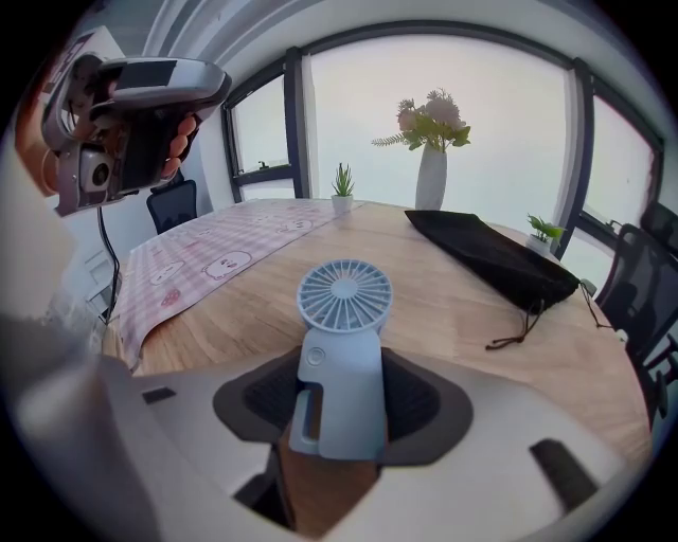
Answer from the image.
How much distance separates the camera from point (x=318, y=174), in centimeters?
approx. 104.8 centimeters
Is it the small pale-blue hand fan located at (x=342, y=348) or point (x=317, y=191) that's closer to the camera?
the small pale-blue hand fan located at (x=342, y=348)
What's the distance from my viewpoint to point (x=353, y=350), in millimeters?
approx. 84 millimeters
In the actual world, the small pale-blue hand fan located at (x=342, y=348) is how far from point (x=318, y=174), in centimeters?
approx. 123.2 centimeters
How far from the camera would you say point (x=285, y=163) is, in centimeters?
approx. 107.9 centimeters
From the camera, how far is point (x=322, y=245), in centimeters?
approx. 27.8 centimeters
